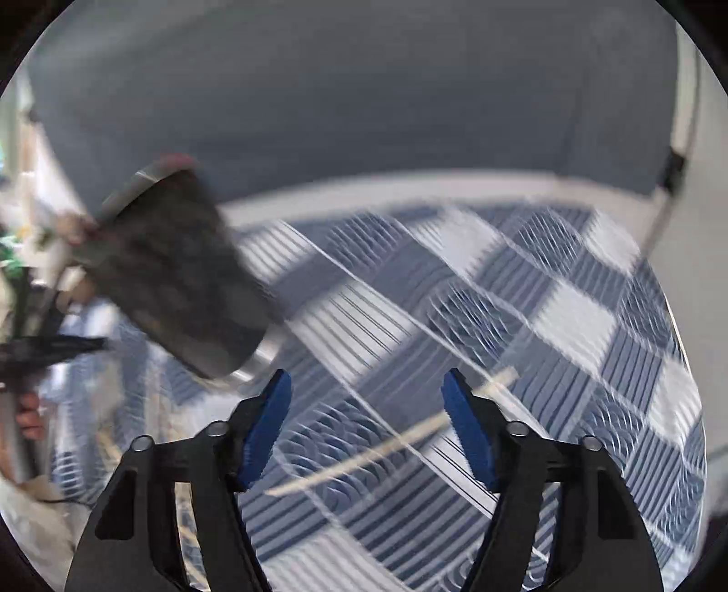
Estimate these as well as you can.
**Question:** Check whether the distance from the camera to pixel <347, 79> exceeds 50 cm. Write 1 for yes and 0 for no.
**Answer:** 0

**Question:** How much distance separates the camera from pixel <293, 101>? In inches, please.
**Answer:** 10.3 in

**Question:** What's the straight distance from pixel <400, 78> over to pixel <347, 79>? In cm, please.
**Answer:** 5.9 cm

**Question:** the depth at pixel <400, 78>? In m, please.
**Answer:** 0.236 m

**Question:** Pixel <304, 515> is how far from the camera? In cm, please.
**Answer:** 14.7 cm

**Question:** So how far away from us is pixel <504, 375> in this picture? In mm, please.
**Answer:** 185 mm

